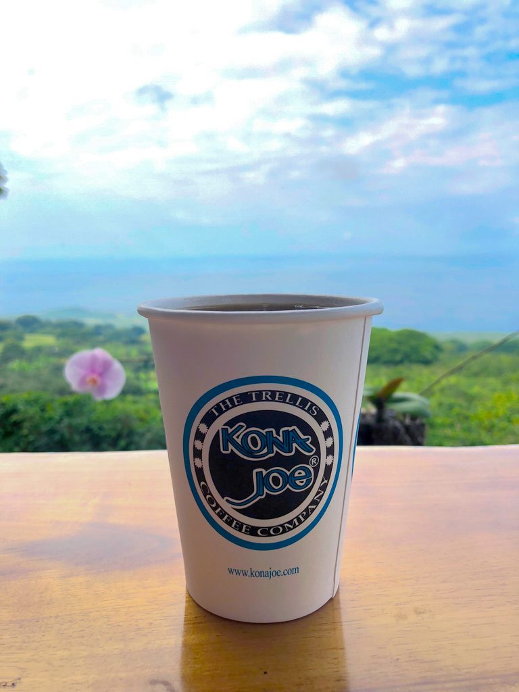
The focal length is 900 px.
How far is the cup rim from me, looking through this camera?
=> Roughly 30.4 centimetres
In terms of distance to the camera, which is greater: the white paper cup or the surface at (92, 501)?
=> The surface at (92, 501)
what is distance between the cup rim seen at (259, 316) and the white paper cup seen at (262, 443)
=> Roughly 4.6 centimetres
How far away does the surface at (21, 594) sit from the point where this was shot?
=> Roughly 36.1 centimetres
